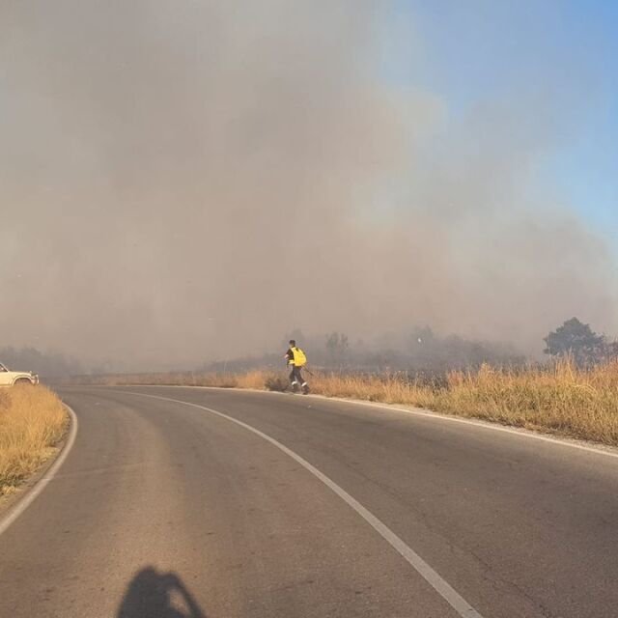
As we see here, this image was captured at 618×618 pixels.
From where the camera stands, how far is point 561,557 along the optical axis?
439 centimetres

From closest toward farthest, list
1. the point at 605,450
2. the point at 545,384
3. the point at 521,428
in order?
the point at 605,450 < the point at 521,428 < the point at 545,384

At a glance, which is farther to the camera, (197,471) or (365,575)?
(197,471)

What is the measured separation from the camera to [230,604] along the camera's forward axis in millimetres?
3893

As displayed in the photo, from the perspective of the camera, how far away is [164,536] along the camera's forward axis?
18.1 feet

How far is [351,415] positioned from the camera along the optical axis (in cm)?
1402

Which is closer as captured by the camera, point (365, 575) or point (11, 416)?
point (365, 575)

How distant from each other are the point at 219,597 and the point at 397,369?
67.6 feet

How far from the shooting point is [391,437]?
33.7ft

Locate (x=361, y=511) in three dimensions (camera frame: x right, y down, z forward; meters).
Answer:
(0.54, 2.07, 5.89)

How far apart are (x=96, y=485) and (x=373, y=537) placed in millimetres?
4749

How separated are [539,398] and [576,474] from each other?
16.9ft

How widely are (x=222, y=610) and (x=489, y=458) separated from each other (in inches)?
205

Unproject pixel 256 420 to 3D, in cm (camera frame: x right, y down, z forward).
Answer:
(-131, 277, 1427)

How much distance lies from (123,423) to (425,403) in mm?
8328

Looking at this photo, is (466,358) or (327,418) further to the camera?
(466,358)

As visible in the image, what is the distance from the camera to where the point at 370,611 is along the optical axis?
12.0ft

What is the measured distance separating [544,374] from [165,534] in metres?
10.7

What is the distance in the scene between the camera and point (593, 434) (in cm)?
899

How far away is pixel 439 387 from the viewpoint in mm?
16719

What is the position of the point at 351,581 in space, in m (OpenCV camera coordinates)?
(0.30, 1.97, 4.14)

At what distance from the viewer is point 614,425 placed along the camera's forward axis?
9.00 meters

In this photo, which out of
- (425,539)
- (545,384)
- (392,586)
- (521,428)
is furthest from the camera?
(545,384)
